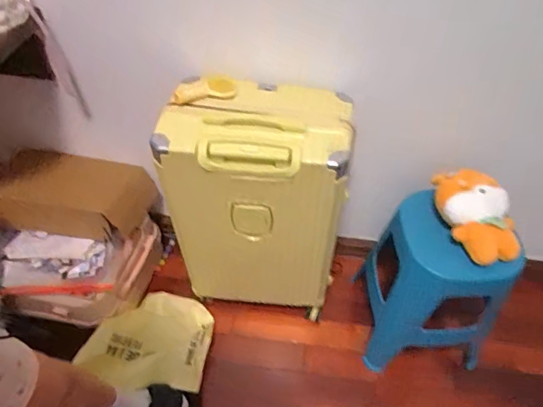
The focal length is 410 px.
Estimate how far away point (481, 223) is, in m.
0.906
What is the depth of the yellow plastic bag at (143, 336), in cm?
119.8
